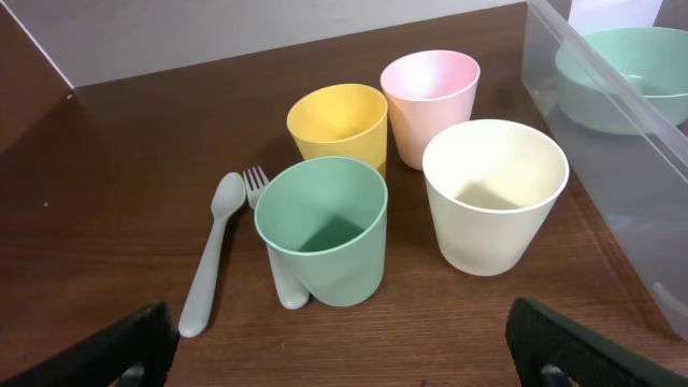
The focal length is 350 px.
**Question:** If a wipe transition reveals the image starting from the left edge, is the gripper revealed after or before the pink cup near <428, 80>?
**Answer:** Before

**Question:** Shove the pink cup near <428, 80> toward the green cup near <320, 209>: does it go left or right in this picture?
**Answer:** Left

